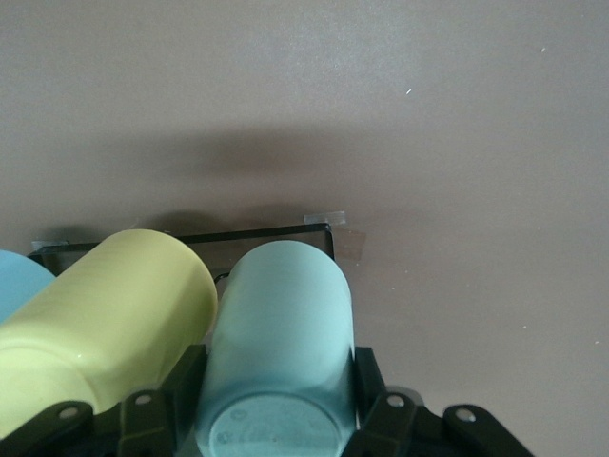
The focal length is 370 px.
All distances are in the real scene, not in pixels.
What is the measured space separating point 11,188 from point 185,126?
5.44 inches

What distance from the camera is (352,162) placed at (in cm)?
26.2

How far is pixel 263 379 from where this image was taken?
11.9 cm

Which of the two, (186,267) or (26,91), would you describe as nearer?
(186,267)

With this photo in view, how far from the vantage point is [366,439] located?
0.296 feet

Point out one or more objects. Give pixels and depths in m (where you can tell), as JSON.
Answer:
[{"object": "pale mint green cup", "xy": [276, 333], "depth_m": 0.137}, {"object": "black wire rack", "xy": [276, 231]}, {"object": "yellow cup", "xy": [114, 314], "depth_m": 0.138}]

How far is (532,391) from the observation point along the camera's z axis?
1.095 ft

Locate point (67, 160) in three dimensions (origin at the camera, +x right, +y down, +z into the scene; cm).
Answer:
(-17.0, -4.9, 25.9)

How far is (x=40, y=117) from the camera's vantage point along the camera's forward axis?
249 millimetres

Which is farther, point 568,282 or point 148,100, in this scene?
point 568,282

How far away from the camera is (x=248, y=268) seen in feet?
0.60

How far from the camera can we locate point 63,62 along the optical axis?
0.24 metres

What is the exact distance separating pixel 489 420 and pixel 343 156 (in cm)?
19.1

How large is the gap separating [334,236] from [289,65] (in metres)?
0.12

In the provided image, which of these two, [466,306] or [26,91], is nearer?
[26,91]

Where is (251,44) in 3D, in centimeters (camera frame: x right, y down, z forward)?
(-3.5, -11.9, 23.5)

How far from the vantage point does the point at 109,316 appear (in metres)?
0.14

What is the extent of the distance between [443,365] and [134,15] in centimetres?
35.4
